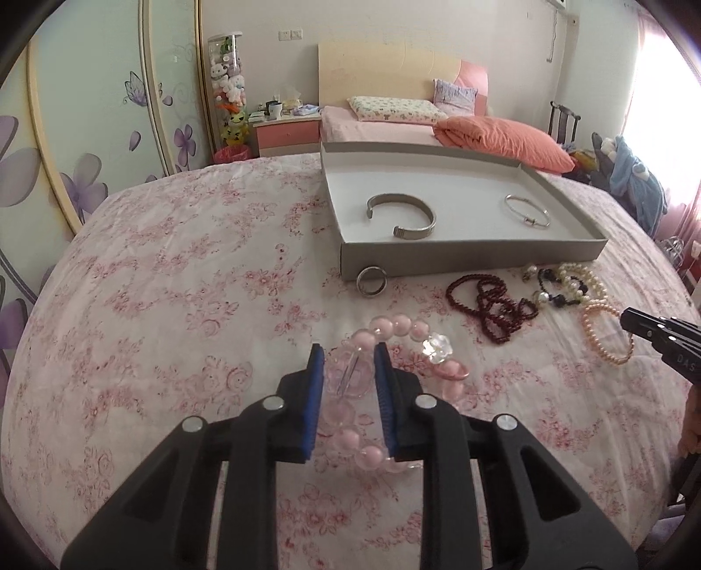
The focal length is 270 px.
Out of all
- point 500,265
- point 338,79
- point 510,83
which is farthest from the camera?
point 510,83

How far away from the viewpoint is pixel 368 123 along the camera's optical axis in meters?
1.45

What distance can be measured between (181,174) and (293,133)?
1.56m

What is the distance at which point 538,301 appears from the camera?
17.9 cm

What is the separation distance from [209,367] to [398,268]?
0.14 m

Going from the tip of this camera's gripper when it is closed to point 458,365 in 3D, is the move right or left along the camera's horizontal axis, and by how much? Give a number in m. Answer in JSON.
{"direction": "right", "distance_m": 0.060}

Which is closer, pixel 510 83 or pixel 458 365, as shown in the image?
pixel 458 365

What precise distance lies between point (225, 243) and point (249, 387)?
0.14 metres

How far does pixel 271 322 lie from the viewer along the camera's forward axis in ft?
0.55

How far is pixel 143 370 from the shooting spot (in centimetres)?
13.3

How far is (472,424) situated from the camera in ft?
0.23

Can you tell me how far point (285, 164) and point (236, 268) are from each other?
0.20 metres

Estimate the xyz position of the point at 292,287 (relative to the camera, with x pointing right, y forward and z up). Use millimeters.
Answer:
(-40, 187, -1)

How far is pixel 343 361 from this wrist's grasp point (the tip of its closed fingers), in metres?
0.004

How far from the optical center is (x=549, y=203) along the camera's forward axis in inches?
11.82

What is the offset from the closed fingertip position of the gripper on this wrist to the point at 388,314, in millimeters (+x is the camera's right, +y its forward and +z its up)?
(26, 45, 16)

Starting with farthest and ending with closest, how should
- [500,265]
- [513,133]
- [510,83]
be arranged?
[510,83] > [513,133] > [500,265]

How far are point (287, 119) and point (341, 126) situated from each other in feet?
1.40

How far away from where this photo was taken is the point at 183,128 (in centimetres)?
121.7

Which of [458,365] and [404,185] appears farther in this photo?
[404,185]

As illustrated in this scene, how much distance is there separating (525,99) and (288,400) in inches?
127.38

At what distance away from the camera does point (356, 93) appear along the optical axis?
168.5 cm

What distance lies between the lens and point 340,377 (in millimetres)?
127

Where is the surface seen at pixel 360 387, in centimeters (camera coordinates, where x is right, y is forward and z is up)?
(0.5, 12.6, -5.0)

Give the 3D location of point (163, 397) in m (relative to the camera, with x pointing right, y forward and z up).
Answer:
(-0.113, 0.124, -0.068)

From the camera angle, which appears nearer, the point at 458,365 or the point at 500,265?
the point at 458,365

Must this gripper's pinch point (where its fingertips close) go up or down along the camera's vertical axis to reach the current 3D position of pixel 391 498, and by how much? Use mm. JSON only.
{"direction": "down", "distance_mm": 69}
